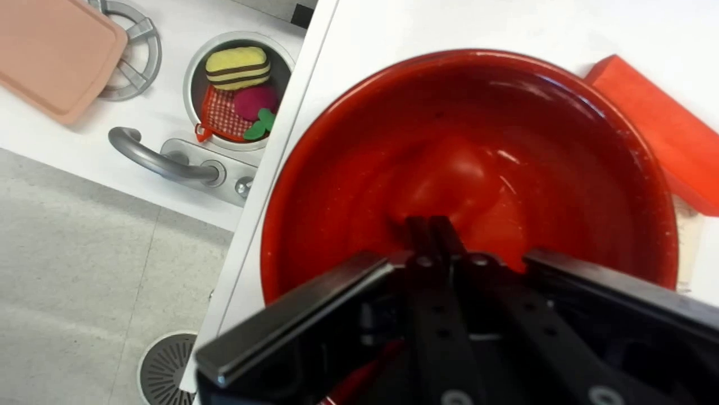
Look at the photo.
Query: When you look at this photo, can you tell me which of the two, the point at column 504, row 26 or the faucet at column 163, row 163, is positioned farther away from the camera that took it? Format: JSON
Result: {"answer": "faucet at column 163, row 163"}
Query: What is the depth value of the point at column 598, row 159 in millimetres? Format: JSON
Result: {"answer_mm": 170}
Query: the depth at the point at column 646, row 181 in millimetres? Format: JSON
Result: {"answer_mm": 157}
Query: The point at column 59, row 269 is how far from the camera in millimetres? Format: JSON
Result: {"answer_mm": 1061}
